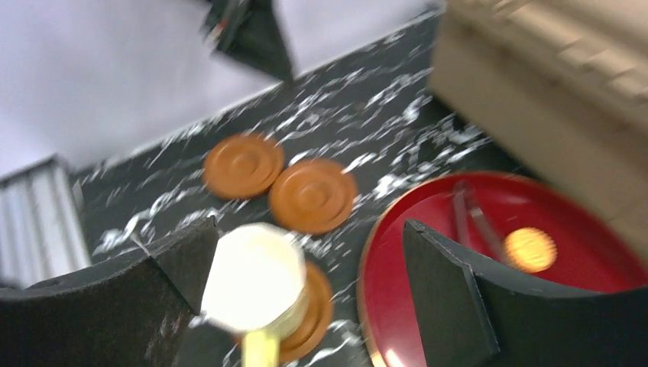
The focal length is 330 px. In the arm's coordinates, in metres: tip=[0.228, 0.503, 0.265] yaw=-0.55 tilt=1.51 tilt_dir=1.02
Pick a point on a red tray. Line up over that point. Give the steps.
Red tray: at (594, 265)
Spot straight below the gripper: (331, 340)
Error right in the picture ≈ 0.298 m
Error up in the picture ≈ 0.069 m
Picture right, in the arm's axes = (cos(yaw), sin(yaw)) = (cos(-0.55), sin(-0.55)) = (0.853, -0.523)
Picture up, in the arm's axes = (-sin(yaw), cos(yaw)) = (0.523, 0.853)
Move = error right · picture right + error up · picture up = 0.298 · (0.853, -0.523) + 0.069 · (0.523, 0.853) = (0.290, -0.097) m
Target = tip + move = (0.228, 0.503) + (0.290, -0.097) = (0.518, 0.406) m
Distance to move = √(0.290² + (-0.097)²) = 0.306 m
Lined up already (within 0.02 m)? 0.306 ≥ 0.02, so no
